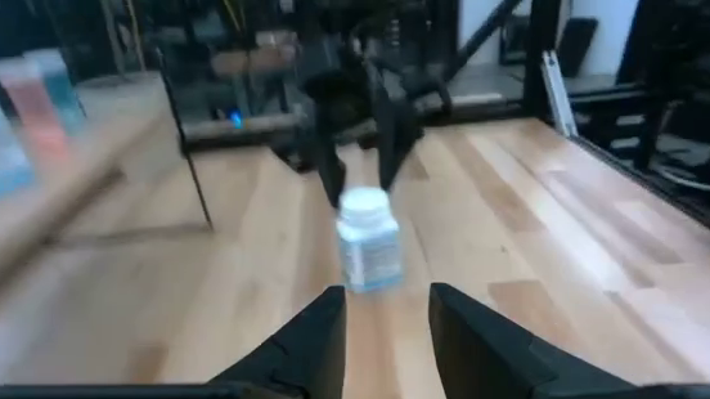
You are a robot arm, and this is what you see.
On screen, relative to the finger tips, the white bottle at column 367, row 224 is higher.
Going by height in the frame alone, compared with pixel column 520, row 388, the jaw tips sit higher.
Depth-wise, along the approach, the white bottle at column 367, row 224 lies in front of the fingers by 22 cm.
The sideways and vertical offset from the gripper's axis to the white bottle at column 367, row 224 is 1 cm right and 5 cm down.
